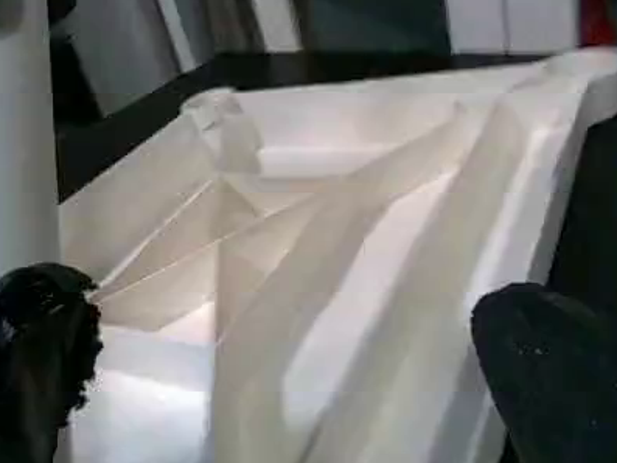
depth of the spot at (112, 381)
32.8 cm

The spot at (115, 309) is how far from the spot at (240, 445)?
15.8 cm

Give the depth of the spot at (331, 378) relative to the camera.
30.8 cm

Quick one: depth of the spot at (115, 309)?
39.1 cm

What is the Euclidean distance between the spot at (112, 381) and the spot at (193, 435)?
7.3 cm

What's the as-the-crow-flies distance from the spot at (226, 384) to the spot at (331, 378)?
5.3 cm

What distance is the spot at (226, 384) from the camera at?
30.1 cm

